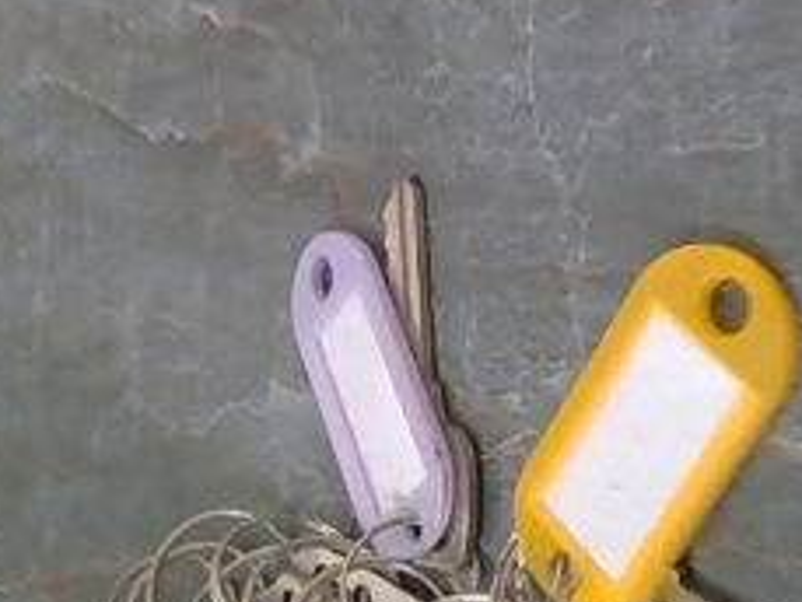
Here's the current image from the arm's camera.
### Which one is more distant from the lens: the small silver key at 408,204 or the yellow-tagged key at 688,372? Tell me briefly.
the small silver key

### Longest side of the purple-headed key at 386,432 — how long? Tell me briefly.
4.8 cm end to end.

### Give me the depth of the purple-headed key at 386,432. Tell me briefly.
Somewhere near 18.8 cm.

